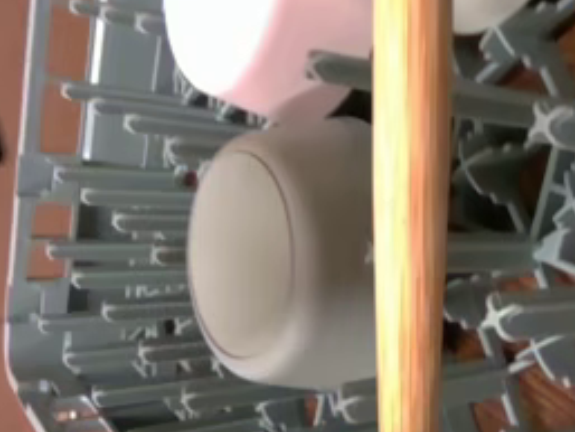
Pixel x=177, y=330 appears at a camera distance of 20.4 inches.
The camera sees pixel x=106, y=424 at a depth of 19.6 inches.
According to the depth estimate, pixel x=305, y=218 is 10.3 inches from the camera.
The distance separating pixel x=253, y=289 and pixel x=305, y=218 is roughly 1.6 inches.
